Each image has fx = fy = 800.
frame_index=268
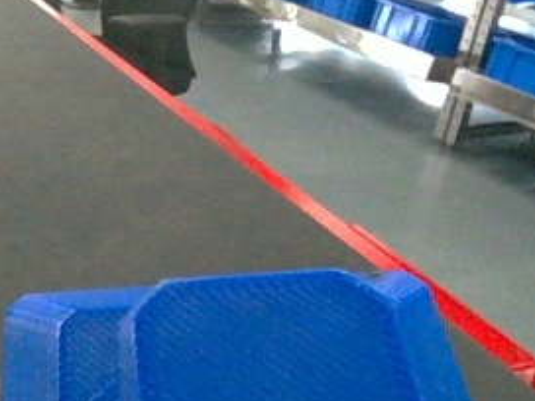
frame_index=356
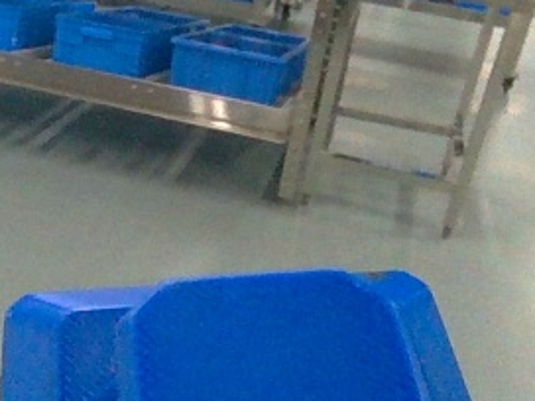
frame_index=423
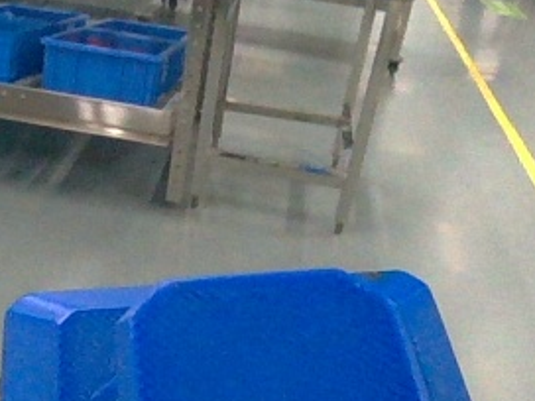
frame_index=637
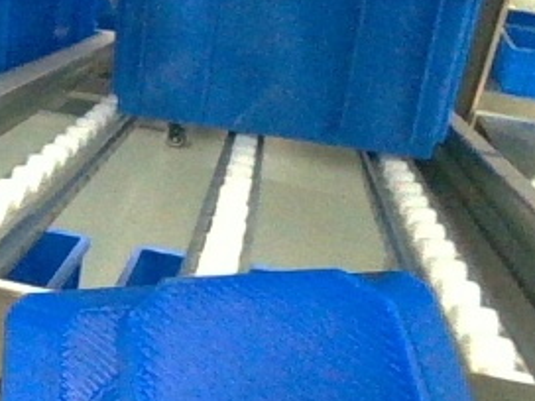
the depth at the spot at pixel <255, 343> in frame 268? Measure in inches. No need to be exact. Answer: About 3 in from the camera.
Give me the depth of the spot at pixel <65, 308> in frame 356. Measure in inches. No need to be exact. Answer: 3 in, roughly.
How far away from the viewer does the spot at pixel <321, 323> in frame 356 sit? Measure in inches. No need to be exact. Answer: Maybe 3 in.
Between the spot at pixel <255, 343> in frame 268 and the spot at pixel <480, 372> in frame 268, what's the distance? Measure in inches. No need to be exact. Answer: Best guess: 22 in.
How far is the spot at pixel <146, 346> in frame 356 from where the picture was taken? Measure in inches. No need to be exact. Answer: That's 3 in.
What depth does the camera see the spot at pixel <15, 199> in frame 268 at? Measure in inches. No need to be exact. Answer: Approximately 28 in.
